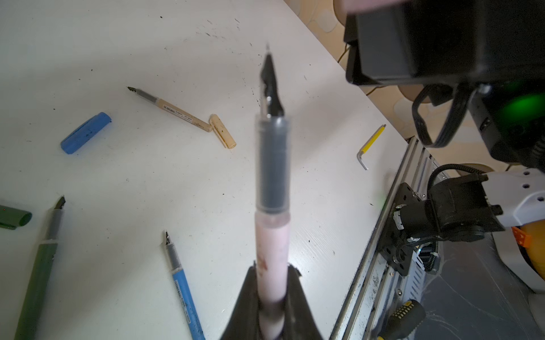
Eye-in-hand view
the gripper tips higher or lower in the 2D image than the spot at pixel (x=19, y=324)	higher
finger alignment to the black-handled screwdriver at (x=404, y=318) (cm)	20 to the right, then 23 down
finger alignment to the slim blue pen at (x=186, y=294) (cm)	9 to the left, then 12 down
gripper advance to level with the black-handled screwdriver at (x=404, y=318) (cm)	10
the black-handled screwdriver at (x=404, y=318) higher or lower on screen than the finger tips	lower
